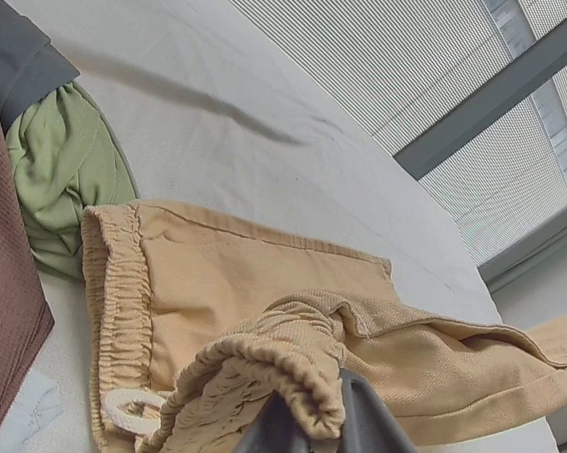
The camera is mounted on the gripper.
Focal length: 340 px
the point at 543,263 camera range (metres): 1.733
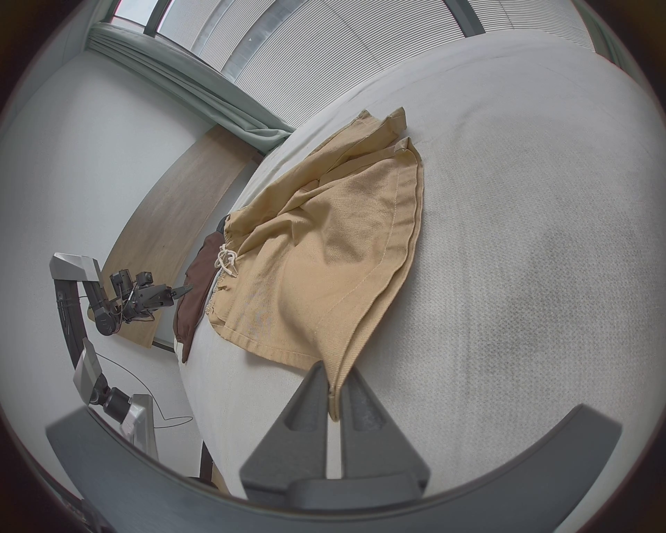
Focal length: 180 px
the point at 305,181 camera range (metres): 0.224
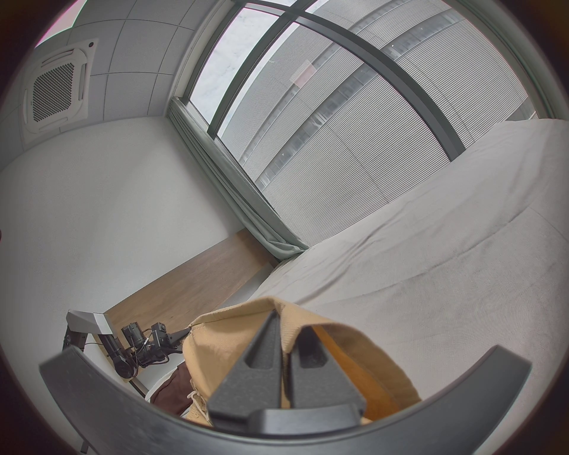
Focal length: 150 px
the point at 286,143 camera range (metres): 1.104
